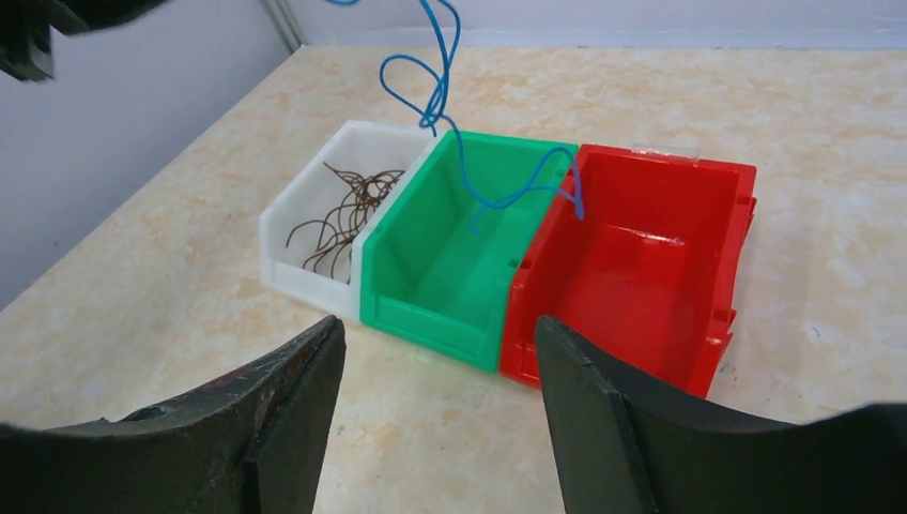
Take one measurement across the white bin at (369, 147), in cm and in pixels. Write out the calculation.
Physical span ~ 18.3 cm
Opposite edges: (297, 298), (374, 123)
Span in the image = sqrt((374 - 297)**2 + (298 - 123)**2) = 191 px
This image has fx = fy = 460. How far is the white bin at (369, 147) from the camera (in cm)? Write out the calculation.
Distance from the camera = focal length * physical span / span in the image = 460 * 18.3 / 191 = 44.1 cm
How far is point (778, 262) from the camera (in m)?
0.340
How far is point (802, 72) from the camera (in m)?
0.463
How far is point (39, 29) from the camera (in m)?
0.150
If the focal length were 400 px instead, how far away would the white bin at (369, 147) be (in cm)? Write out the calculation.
Distance from the camera = focal length * physical span / span in the image = 400 * 18.3 / 191 = 38.3 cm
